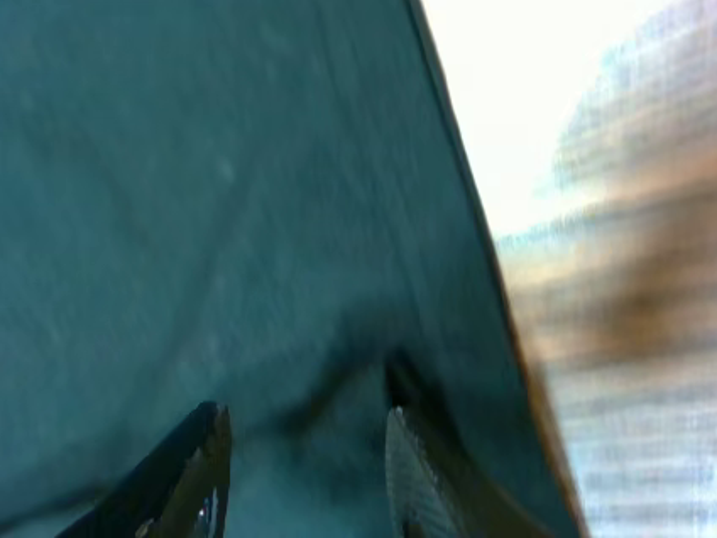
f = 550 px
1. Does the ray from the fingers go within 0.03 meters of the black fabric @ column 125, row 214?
Nope
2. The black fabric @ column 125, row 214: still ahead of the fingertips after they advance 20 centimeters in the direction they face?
Nope
